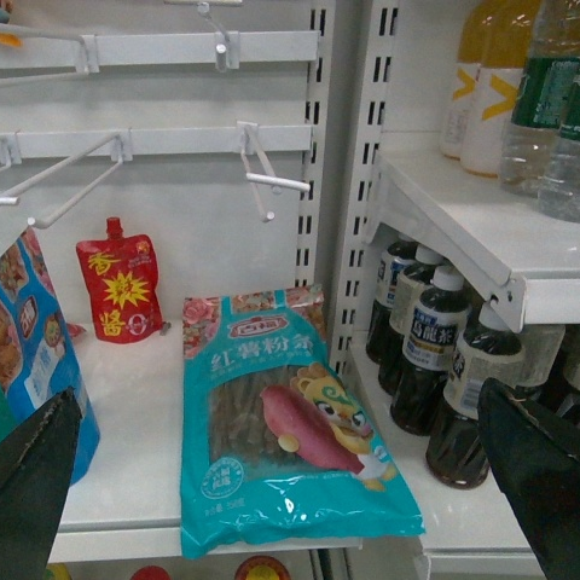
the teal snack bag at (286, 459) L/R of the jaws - right
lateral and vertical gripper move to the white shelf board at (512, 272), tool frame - 0.175 m right / 0.072 m down
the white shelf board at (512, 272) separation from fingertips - 0.277 m
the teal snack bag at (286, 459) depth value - 0.436 m
